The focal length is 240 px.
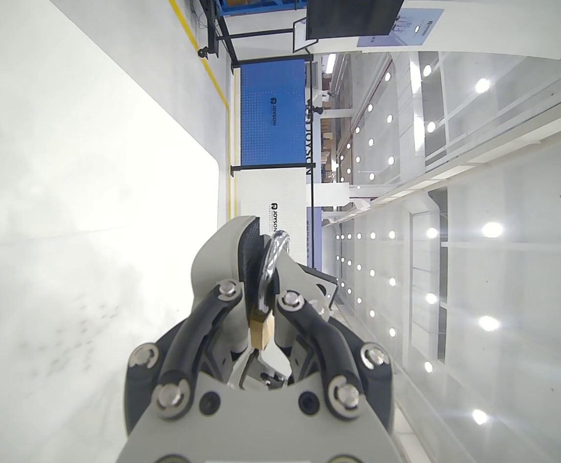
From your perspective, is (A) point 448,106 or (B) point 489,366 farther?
(A) point 448,106

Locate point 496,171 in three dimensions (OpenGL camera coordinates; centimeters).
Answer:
(407.3, 114.2, -445.3)

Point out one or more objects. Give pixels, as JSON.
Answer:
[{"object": "lock", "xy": [261, 332]}]

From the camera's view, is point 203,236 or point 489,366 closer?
point 203,236

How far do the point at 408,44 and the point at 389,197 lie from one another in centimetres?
392.7

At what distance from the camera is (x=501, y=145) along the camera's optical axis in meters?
3.936

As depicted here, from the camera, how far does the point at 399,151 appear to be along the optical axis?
20.489 feet

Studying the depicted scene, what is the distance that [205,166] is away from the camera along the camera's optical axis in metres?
0.608

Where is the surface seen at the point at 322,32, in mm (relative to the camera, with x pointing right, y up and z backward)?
(423, 2022, -2383)

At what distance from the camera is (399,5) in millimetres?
2002

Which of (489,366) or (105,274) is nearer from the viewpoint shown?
(105,274)

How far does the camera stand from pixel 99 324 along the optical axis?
0.860ft

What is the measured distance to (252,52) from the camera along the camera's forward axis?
337.5 cm

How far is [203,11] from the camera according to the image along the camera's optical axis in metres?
2.245

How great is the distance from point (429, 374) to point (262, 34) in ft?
24.608

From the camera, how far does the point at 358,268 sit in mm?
8203

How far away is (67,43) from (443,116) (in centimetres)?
653.4

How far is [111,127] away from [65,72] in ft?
0.249
